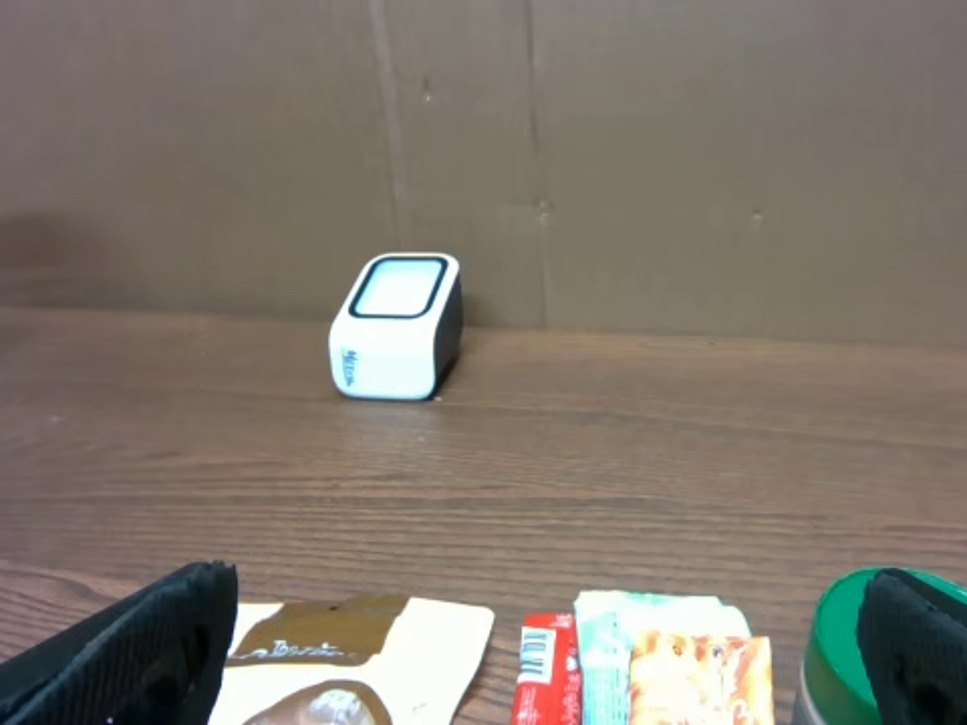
**Question:** To aim at the printed barcode, must I shift up or down in what my camera sees?
**Answer:** down

**Question:** Work out how far the printed barcode is from the camera's viewpoint. Use cm. A rough figure will do.
**Answer:** approx. 31 centimetres

